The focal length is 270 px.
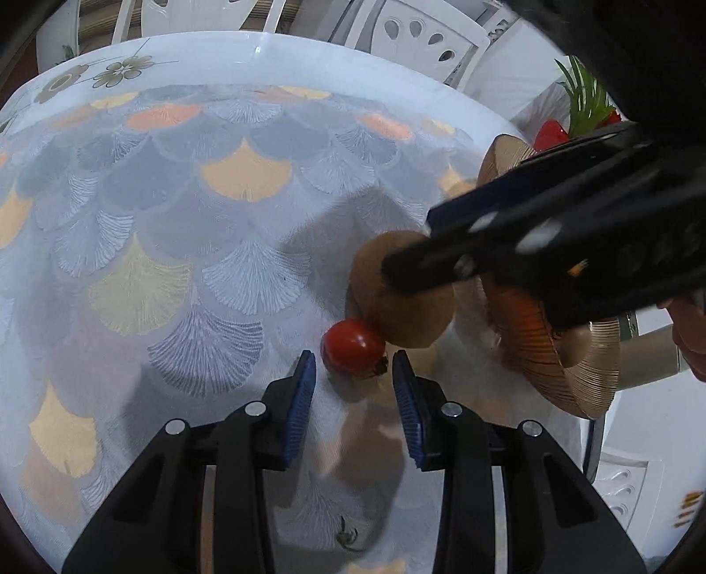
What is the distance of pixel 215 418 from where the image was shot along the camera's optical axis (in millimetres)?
101

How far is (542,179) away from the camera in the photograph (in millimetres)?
93

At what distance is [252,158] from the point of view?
0.487 feet

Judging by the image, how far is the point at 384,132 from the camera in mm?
211

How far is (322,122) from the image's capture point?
0.604 ft

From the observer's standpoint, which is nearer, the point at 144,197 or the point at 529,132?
the point at 144,197

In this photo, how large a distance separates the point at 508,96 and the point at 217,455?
2.808ft

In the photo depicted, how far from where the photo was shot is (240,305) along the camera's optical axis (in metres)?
0.122

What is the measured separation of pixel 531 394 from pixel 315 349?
202mm

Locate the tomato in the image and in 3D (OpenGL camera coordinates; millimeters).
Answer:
(351,347), at (-1, -24, -118)

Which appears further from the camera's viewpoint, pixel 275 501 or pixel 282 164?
pixel 282 164

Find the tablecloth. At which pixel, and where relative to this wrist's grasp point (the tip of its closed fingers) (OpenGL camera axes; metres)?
[176, 230], offset (-0.091, 0.066, 0.014)

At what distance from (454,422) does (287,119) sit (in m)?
0.208

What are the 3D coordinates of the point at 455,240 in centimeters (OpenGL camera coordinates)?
(3.1, 1.5, -7.8)

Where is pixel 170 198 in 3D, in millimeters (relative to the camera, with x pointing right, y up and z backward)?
(-100, 50, -118)

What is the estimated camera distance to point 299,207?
154 mm

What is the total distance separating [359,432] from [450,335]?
0.288ft

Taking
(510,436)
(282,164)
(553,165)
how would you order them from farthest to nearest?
(282,164)
(553,165)
(510,436)

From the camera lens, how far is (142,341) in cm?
9.6
